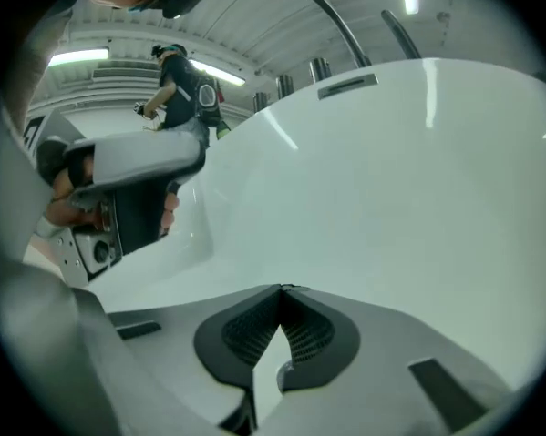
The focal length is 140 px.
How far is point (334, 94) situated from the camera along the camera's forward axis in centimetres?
18.7

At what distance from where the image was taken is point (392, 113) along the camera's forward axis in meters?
0.136

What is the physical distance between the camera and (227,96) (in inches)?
104.26

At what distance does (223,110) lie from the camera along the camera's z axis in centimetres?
283.8

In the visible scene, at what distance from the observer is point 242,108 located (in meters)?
3.038

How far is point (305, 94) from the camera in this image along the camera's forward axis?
0.218m

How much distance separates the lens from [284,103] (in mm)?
255
